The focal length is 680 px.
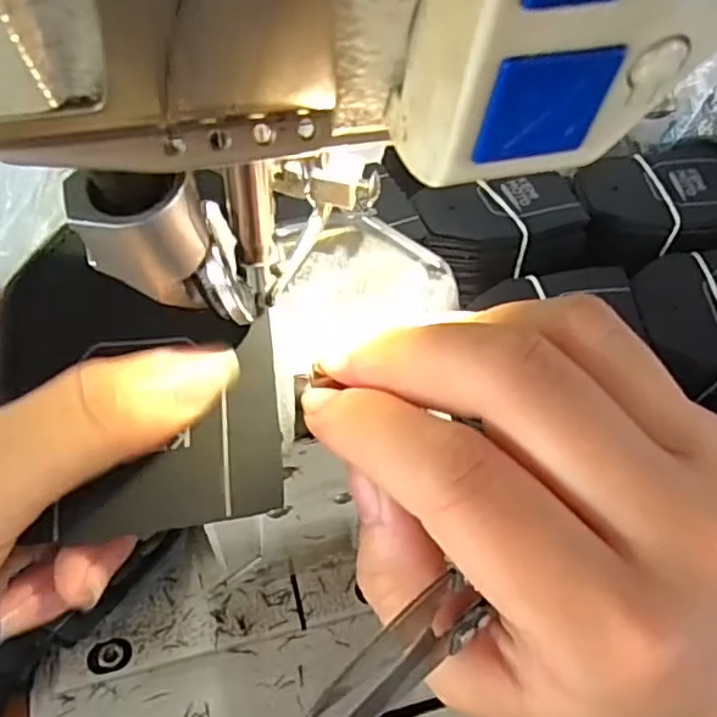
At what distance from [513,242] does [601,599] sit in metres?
0.233

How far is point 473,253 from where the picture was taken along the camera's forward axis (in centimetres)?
32.0

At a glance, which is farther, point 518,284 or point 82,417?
point 518,284

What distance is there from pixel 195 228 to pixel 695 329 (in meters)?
0.251

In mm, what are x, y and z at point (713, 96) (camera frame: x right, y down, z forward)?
(186, -137, 354)

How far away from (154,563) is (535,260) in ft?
0.713

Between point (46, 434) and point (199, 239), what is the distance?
0.045 m

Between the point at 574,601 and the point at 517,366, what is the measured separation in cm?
3.9

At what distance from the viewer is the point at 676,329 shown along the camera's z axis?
0.992ft

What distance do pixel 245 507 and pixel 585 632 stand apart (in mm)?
68

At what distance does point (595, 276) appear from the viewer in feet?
0.987

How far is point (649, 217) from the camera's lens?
330 millimetres

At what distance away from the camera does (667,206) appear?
0.330 meters

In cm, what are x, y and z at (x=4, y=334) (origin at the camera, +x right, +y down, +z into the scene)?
(-7.6, -0.5, 14.5)

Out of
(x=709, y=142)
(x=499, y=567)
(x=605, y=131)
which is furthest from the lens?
(x=709, y=142)

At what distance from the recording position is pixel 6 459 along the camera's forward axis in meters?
0.118

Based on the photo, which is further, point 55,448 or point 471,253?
point 471,253

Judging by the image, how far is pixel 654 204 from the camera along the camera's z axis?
1.094 feet

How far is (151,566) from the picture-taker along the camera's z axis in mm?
268

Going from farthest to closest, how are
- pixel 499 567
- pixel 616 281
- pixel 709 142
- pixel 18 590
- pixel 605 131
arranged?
1. pixel 709 142
2. pixel 616 281
3. pixel 18 590
4. pixel 499 567
5. pixel 605 131

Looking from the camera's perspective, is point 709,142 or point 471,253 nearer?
point 471,253

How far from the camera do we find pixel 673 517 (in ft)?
0.376

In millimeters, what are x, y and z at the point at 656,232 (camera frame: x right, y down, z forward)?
(145, -61, 330)
